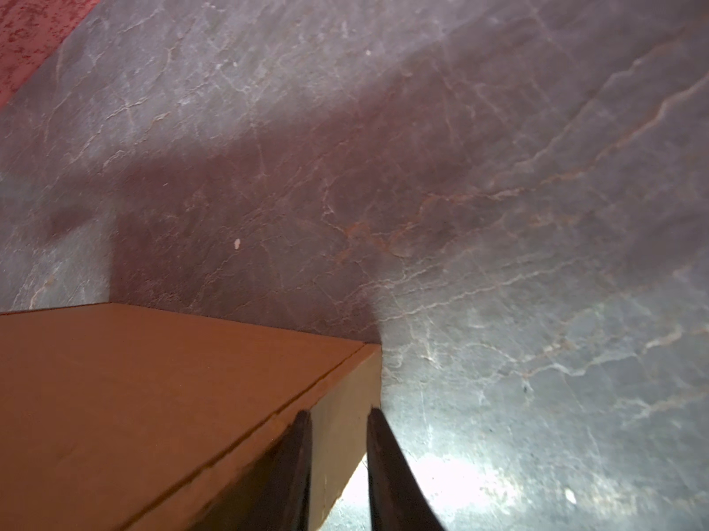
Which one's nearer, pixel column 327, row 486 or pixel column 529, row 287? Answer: pixel column 327, row 486
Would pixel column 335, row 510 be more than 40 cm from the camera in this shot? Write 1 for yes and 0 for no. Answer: 0
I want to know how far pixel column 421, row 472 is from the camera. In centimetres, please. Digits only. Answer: 17.3
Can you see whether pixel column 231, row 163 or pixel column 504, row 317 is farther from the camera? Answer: pixel column 231, row 163
